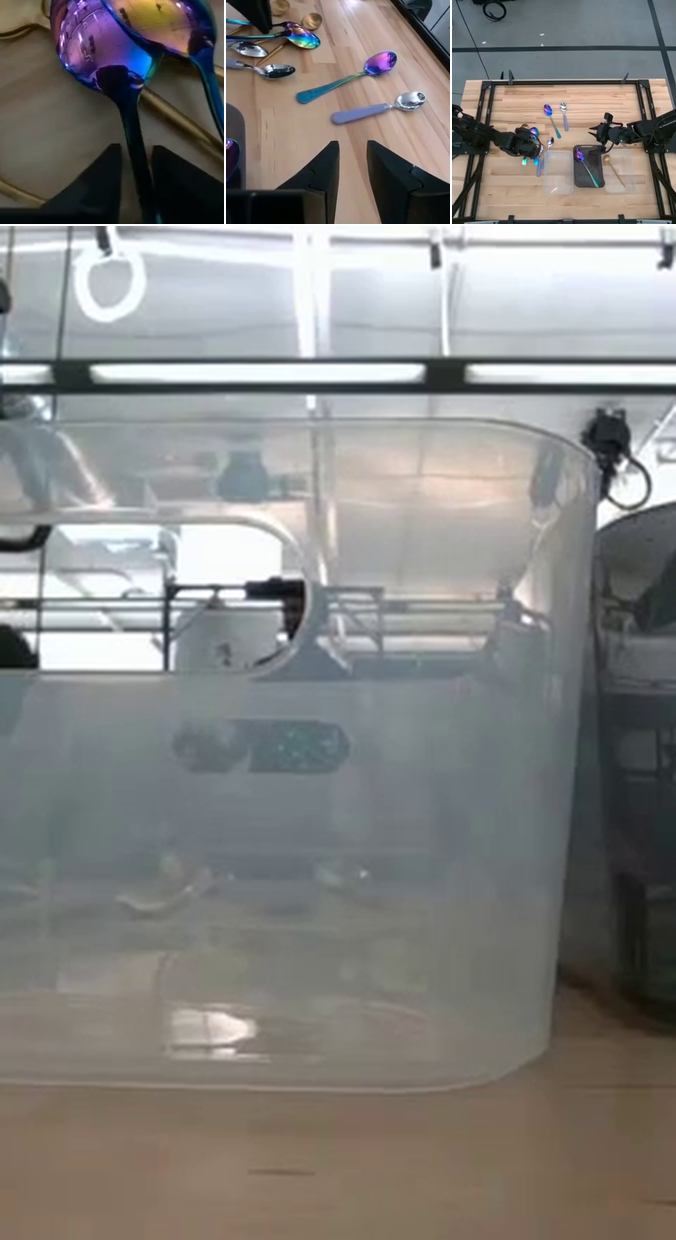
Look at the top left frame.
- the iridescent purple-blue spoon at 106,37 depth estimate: 9.1 centimeters.
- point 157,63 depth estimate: 9.3 centimeters.
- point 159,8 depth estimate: 9.1 centimeters.
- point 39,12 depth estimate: 10.6 centimeters.
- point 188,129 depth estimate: 11.1 centimeters.
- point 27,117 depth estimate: 11.0 centimeters.
